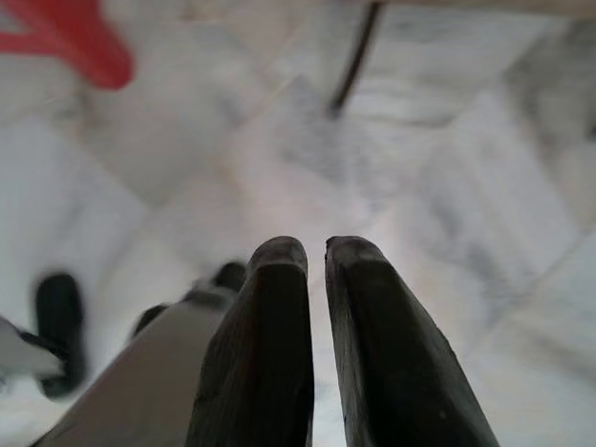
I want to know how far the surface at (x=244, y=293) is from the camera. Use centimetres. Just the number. 7.1
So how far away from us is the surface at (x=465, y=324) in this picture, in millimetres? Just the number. 646
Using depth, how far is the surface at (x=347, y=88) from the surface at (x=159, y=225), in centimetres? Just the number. 36.4
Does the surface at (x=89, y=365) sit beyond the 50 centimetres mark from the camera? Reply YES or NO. YES
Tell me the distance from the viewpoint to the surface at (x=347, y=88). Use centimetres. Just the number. 56.5
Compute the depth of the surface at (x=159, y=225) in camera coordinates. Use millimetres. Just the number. 624
